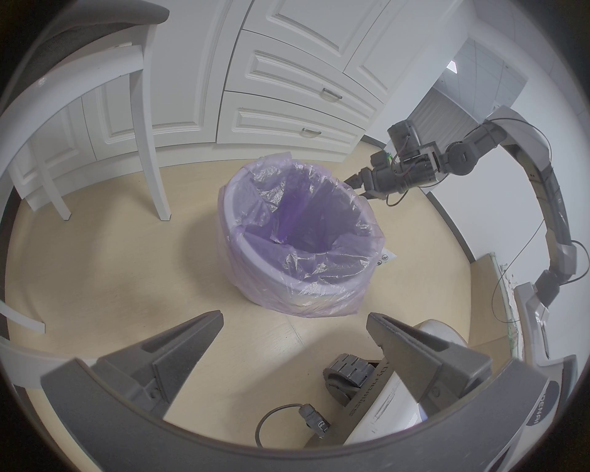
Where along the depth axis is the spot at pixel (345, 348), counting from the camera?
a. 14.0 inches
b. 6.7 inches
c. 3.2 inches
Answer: a
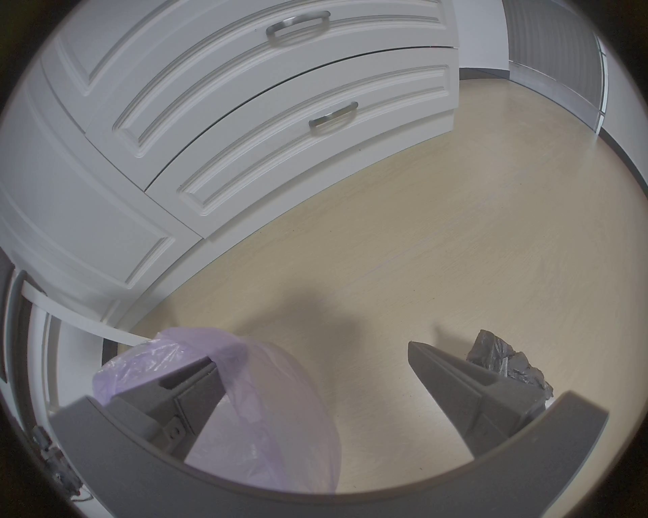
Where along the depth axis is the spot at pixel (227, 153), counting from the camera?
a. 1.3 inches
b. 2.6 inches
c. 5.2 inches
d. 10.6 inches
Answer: d
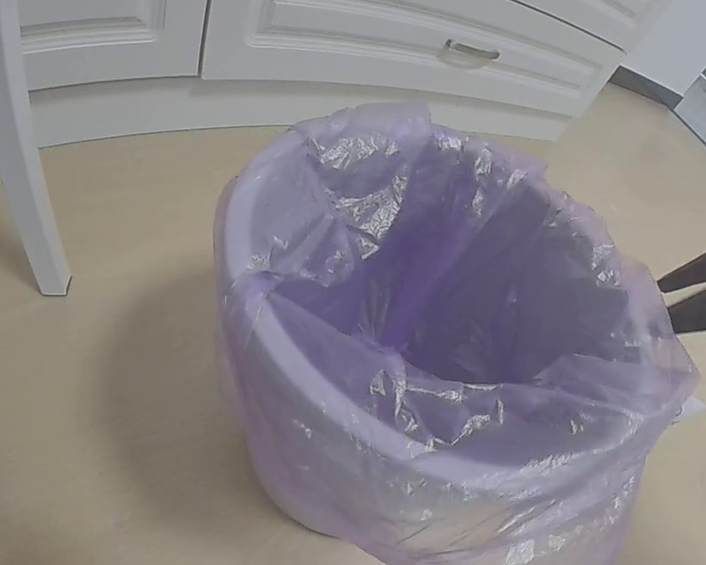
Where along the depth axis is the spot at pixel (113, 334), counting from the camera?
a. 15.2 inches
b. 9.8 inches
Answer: a
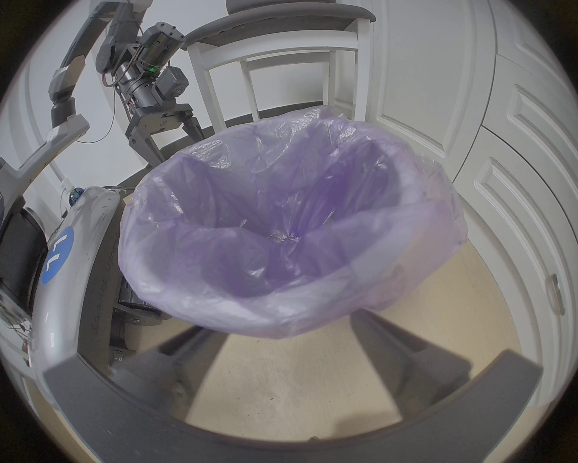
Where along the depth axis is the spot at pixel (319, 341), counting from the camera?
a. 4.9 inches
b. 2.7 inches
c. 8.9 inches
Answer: c
